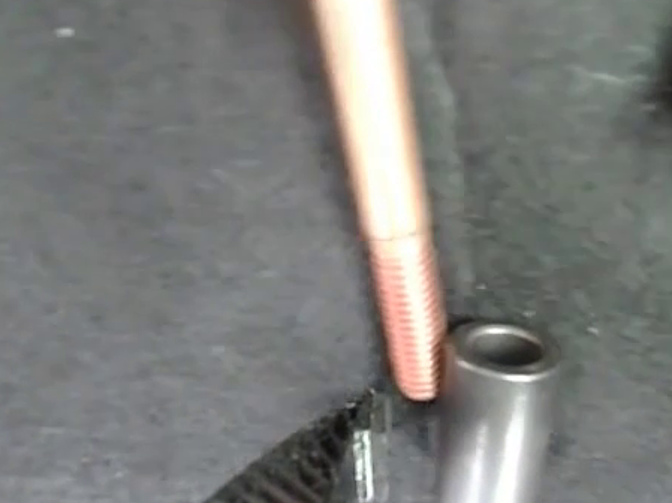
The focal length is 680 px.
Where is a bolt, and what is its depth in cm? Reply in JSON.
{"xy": [379, 178], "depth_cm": 10.1}
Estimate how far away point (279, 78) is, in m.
0.100
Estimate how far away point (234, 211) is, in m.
0.112
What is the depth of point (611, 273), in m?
0.111
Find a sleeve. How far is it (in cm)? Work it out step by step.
Position in the image: (499, 433)
Opposite edges: (440, 430), (549, 444)
Size in the image = √((549 − 440)² + (444 − 430)²) = 110 px
Physical size ≈ 1.9 cm
Depth = focal length × physical size ÷ size in the image = 680 × 1.9 ÷ 110 = 11.7 cm
